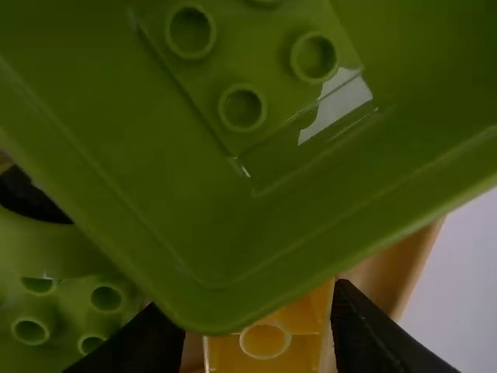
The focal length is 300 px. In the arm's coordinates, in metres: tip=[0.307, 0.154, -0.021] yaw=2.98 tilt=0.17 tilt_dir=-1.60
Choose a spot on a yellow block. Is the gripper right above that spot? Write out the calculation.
Yellow block: pixel (264, 342)
Spot straight below the gripper: (256, 299)
Error right in the image ≈ 0.002 m
Error up in the image ≈ -0.003 m
Image right, in the arm's axes = (cos(yaw), sin(yaw)) = (cos(2.98), sin(2.98)) = (-0.987, 0.161)
Image up, in the arm's axes = (-sin(yaw), cos(yaw)) = (-0.161, -0.987)
Move = error right × image right + error up × image up = 0.002 × (-0.987, 0.161) + (-0.003) × (-0.161, -0.987) = (-0.001, 0.003) m
New position = tip + move = (0.307, 0.154) + (-0.001, 0.003) = (0.306, 0.157) m
Length of the move = √((-0.001)² + 0.003²) = 0.003 m
Lined up (within 0.02 m)? 0.003 < 0.02, so yes
